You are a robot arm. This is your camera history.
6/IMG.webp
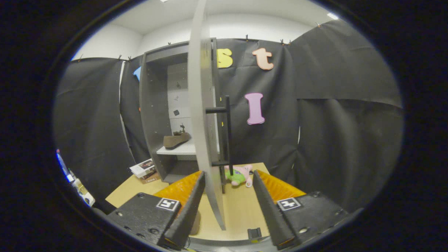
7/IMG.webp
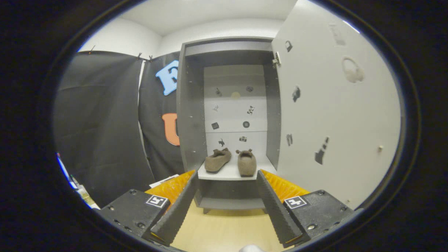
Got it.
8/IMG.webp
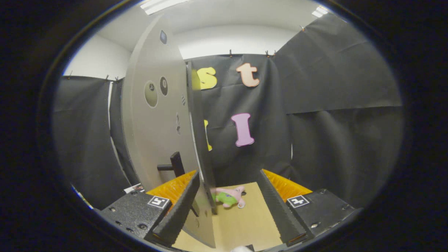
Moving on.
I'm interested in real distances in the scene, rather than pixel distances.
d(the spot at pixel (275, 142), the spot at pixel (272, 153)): 127 millimetres
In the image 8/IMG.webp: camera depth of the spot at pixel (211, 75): 1049 millimetres
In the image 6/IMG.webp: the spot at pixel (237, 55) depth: 967 millimetres
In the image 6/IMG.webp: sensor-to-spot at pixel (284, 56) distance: 905 millimetres
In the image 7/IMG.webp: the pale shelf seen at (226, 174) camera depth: 435 millimetres
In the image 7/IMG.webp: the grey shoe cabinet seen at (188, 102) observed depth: 452 millimetres
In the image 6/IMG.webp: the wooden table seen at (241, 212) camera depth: 426 millimetres
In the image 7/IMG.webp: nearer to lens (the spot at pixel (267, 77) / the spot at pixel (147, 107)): the spot at pixel (267, 77)
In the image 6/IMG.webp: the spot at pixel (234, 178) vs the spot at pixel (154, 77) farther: the spot at pixel (234, 178)
